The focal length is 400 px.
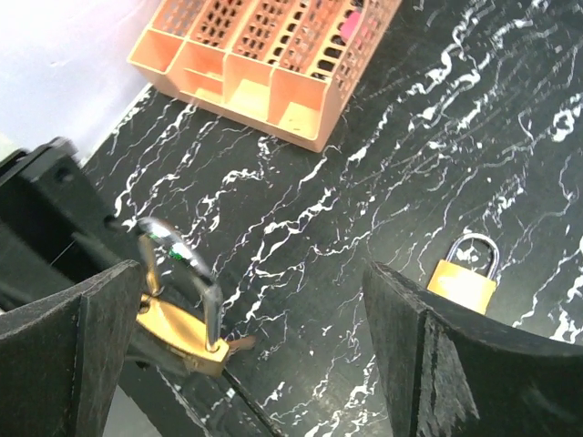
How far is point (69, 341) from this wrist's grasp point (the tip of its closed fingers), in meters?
0.070

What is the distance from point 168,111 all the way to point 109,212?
0.523 meters

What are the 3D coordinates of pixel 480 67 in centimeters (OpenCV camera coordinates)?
(26.0, -20.7, 55.6)

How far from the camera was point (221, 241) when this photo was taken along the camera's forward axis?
583 millimetres

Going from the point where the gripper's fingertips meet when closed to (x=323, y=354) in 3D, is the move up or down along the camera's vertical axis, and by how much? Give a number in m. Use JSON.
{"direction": "down", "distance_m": 0.155}

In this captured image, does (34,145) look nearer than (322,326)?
No

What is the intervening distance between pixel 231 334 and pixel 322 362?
13.0 centimetres

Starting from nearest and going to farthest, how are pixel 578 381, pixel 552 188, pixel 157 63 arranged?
1. pixel 578 381
2. pixel 552 188
3. pixel 157 63

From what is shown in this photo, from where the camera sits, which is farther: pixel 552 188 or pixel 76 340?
pixel 552 188

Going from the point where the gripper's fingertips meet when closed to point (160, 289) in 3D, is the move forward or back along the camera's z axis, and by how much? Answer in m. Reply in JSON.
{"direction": "forward", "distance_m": 0.054}

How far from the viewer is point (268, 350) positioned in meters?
0.525

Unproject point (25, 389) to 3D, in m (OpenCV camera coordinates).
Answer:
(-0.052, 0.034, 0.074)

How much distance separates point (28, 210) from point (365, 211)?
16.74 inches

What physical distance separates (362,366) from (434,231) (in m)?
0.193

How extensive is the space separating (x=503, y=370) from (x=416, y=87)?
56.9 centimetres

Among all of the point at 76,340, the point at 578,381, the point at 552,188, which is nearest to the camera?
the point at 578,381

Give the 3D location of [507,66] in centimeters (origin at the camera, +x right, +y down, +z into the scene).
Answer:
(29.2, -20.6, 54.8)

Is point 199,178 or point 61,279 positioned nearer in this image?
point 61,279

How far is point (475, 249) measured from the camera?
1.627 ft

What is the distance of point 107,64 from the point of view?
2.178 ft

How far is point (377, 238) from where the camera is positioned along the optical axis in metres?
0.528

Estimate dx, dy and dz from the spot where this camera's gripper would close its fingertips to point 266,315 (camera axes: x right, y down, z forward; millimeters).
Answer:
(-19, 113, 389)

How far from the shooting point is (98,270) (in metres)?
0.208

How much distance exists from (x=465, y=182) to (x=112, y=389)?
50.1cm

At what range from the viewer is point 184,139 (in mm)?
648

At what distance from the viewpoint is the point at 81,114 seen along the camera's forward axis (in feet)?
2.254

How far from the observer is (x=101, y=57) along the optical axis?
649 millimetres
